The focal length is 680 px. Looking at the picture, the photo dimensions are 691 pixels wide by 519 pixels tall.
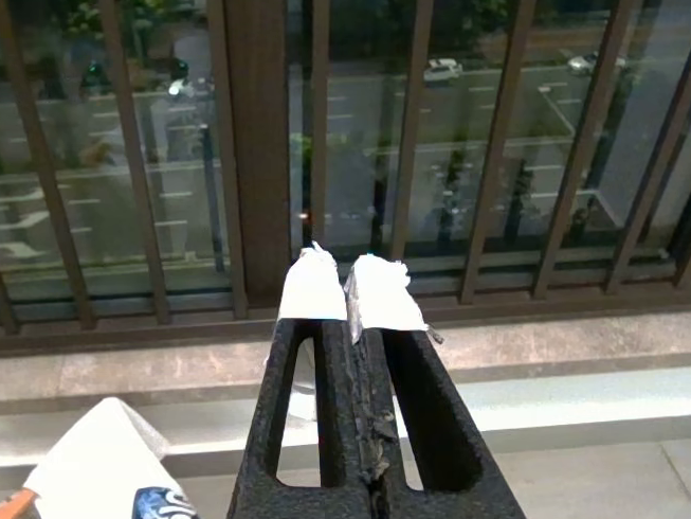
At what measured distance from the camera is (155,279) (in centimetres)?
107.9

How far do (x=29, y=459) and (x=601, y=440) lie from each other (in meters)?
1.055

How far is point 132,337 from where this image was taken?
1.104 m

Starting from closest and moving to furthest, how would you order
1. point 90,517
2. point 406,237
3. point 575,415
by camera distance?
1. point 90,517
2. point 406,237
3. point 575,415

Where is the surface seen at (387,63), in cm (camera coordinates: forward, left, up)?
(90.4, -5.2, 25.1)

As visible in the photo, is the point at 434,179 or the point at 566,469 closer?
the point at 434,179

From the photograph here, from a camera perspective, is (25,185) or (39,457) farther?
(39,457)

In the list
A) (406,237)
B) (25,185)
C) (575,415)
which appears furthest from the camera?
(575,415)

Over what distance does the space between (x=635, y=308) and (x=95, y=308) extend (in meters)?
0.905

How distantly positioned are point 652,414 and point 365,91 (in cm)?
81.4

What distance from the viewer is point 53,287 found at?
1087 mm

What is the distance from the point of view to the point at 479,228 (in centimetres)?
107.2

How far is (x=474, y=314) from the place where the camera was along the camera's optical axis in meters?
1.162

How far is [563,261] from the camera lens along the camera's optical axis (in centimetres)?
118.2

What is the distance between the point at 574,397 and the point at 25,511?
91.3 centimetres

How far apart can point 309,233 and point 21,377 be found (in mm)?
526

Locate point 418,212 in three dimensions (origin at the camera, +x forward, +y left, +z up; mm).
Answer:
(1078, -109, 72)

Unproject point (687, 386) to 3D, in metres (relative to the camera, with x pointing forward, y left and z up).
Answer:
(1.250, -0.598, -0.224)

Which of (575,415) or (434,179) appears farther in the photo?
(575,415)

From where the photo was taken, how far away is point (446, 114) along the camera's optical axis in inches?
38.20

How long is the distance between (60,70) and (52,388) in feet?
1.654

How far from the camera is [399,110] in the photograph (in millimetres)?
952

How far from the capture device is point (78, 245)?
3.412 ft
